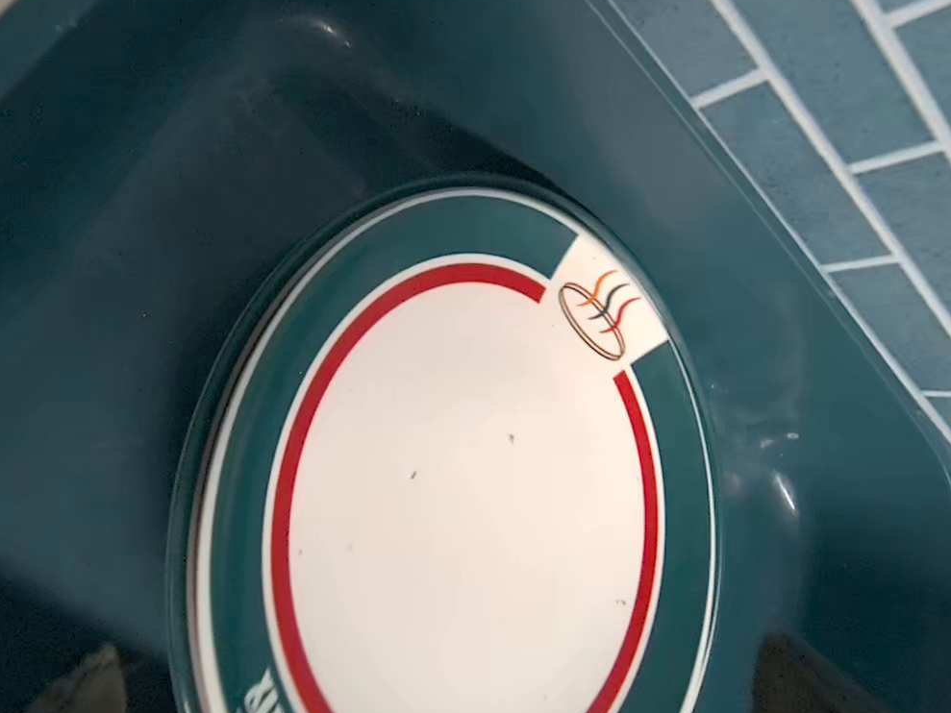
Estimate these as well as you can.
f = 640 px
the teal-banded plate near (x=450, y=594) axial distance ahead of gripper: 69 mm.
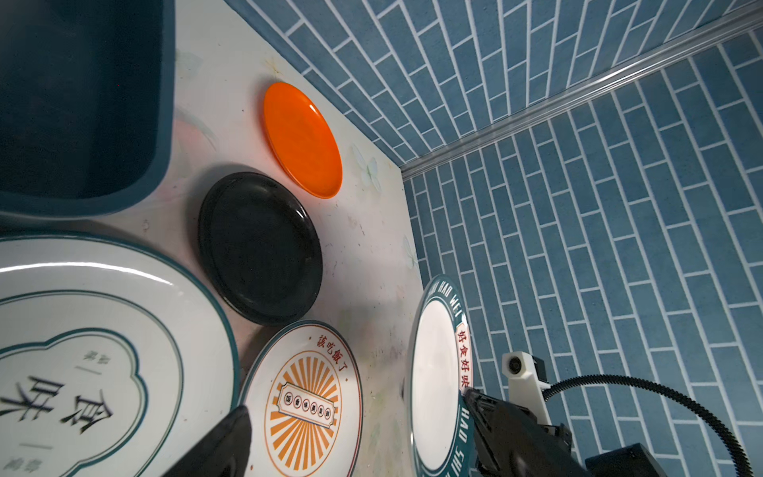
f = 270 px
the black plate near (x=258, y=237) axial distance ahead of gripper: 199 mm.
